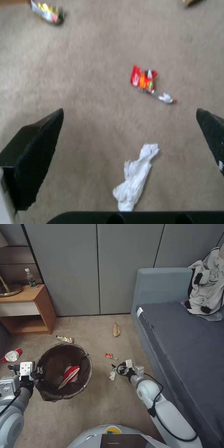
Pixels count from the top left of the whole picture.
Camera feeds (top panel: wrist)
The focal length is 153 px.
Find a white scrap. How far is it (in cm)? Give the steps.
Pixel: (134, 177)
Opposite edges: (123, 171), (146, 180)
Size in the image = sqrt((146 - 123)^2 + (180 - 171)^2) = 25 px
Physical size ≈ 4.1 cm
Depth = focal length * physical size / size in the image = 153 * 4.1 / 25 = 25.1 cm
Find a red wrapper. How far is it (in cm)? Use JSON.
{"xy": [145, 81], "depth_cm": 33.7}
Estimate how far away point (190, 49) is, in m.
0.351
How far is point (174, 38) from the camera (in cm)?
37.8
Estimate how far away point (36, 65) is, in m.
0.470
